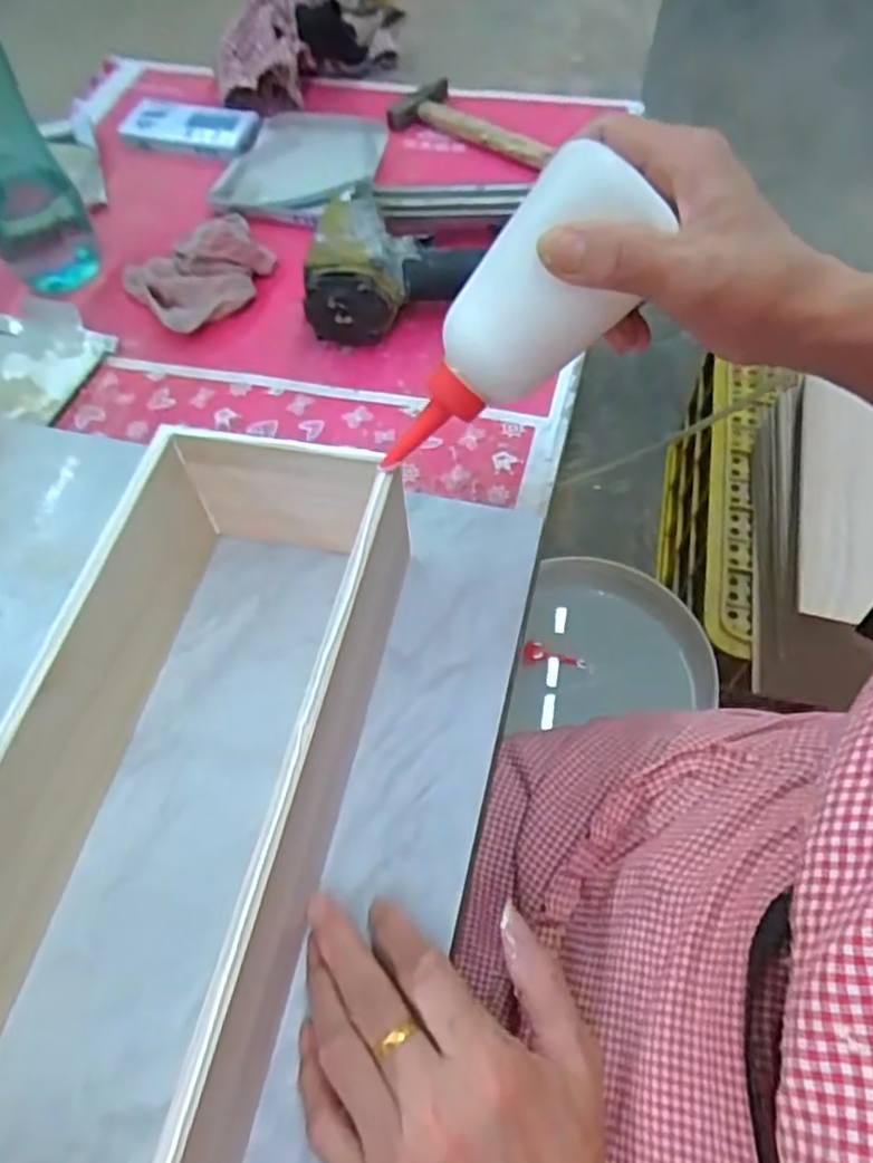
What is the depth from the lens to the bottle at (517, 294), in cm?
31.7
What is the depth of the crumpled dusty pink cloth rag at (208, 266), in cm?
57.6
